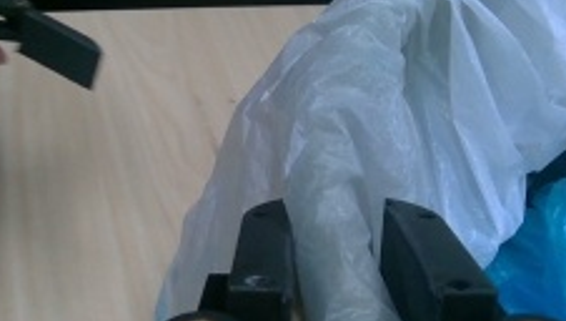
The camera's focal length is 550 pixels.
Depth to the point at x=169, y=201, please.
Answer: Approximately 0.331 m.
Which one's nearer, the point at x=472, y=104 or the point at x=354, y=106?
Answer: Looks like the point at x=354, y=106.
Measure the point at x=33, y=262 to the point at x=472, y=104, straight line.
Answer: Estimated: 0.234 m.
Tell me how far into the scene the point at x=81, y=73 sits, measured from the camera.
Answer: Estimated at 0.279 m.
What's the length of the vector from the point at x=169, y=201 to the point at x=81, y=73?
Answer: Roughly 0.092 m.
